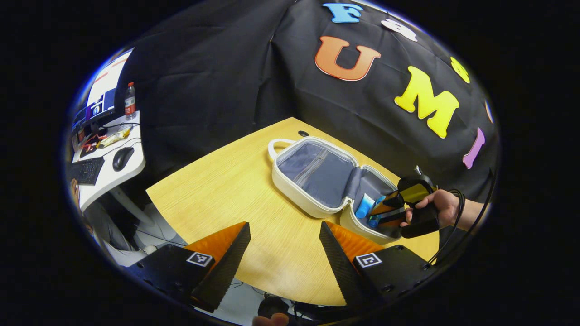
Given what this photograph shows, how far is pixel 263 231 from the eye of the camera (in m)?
0.246

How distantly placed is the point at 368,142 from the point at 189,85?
891mm

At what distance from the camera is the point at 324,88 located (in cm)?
58.4

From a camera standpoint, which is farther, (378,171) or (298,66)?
(298,66)

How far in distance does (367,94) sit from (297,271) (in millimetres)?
746

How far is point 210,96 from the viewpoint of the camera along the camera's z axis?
0.524 meters

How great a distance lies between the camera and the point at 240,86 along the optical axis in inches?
22.84

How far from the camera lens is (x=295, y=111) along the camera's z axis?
0.722m

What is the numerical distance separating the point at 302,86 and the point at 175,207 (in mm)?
743

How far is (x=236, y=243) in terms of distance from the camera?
0.097 meters

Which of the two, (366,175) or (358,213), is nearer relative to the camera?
(358,213)

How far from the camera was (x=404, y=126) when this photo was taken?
0.481m

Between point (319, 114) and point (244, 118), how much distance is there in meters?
0.400

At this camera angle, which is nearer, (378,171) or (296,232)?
(296,232)

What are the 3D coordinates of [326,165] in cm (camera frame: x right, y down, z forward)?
(10.9, 0.4, 40.5)

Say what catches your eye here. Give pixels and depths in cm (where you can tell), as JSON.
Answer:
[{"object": "wooden table", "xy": [226, 195], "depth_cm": 27.8}, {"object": "white desk", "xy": [109, 172]}, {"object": "black cloth wall", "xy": [226, 81], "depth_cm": 52.0}, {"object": "white suitcase", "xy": [290, 190], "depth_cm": 28.8}]

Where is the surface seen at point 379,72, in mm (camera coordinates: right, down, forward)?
(406, -473, 416)

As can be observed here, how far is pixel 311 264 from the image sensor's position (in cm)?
21.2
